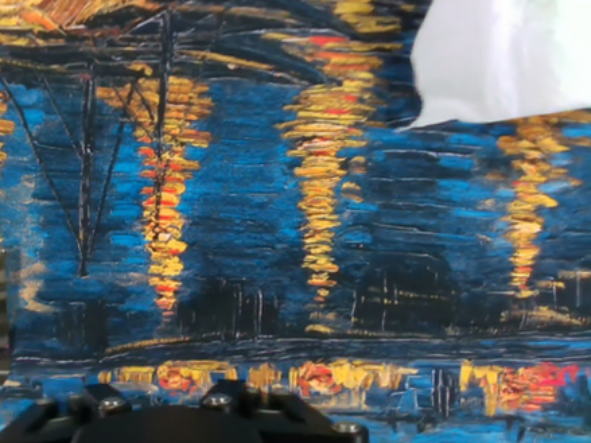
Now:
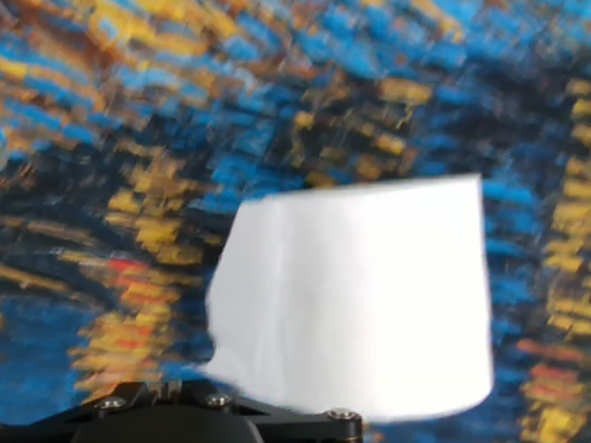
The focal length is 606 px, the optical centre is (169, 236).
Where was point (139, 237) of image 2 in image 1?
[338, 10]
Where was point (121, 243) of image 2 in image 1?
[321, 16]
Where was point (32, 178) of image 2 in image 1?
out of view
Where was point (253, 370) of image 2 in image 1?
[480, 96]
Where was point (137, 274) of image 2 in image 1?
[339, 45]
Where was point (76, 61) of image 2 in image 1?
out of view
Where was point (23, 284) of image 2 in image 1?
[231, 66]
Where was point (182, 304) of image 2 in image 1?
[384, 70]
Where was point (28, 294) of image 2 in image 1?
[235, 75]
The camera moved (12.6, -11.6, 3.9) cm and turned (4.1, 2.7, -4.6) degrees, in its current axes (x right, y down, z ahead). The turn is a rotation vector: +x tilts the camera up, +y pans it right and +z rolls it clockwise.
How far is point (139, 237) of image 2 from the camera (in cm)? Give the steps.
Same point in image 1: (338, 10)
Lens distortion: small
Without the rotation = (338, 10) rotated by (-4.1, -2.7, 4.6) degrees = (319, 73)
Shift in x = 319 − 139 = 180 px
Pixels from centre = 319 − 169 = 150 px
Depth = (focal length × move right − pixels from centre × move ahead) / shift = (606 × 12.6 − 150 × 3.9) / 180 = (7635.6 − 585) / 180 = 7050.6 / 180 = 39.2 cm
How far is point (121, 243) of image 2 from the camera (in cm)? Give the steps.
Same point in image 1: (321, 16)
Lens distortion: small
Without the rotation = (321, 16) rotated by (-4.1, -2.7, 4.6) degrees = (303, 77)
Shift in x = 303 − 121 = 182 px
Pixels from centre = 303 − 169 = 134 px
Depth = (focal length × move right − pixels from centre × move ahead) / shift = (606 × 12.6 − 134 × 3.9) / 182 = (7635.6 − 522.6) / 182 = 7113 / 182 = 39.1 cm
